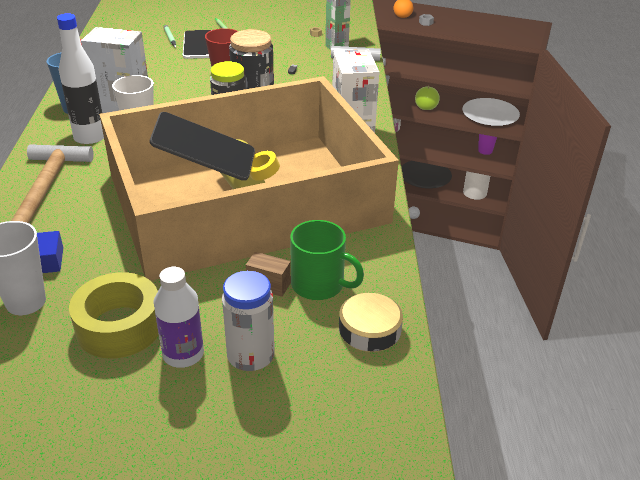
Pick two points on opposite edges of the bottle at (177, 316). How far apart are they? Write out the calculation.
Actual span ≈ 5.3 cm
Endpoints: (156, 320), (199, 314)
Apparent span = √((199 - 156)² + (320 - 314)²) = 43 px
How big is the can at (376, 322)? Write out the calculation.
Actual span ≈ 8.2 cm
Endpoints: (339, 322), (401, 322)
Apparent span = 401 - 339 = 62 px
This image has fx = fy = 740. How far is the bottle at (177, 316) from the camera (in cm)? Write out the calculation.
Depth = focal length · actual span / apparent span = 740 · 5.3 / 43 = 91.2 cm
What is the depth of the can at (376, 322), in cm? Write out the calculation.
Depth = focal length · actual span / apparent span = 740 · 8.2 / 62 = 97.9 cm
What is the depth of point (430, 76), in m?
2.35
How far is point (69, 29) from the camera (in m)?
1.26
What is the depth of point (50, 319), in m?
1.02
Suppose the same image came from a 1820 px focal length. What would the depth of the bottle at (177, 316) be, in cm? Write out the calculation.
Depth = focal length · actual span / apparent span = 1820 · 5.3 / 43 = 224.3 cm
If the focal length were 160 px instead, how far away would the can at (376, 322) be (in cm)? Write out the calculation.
Depth = focal length · actual span / apparent span = 160 · 8.2 / 62 = 21.2 cm
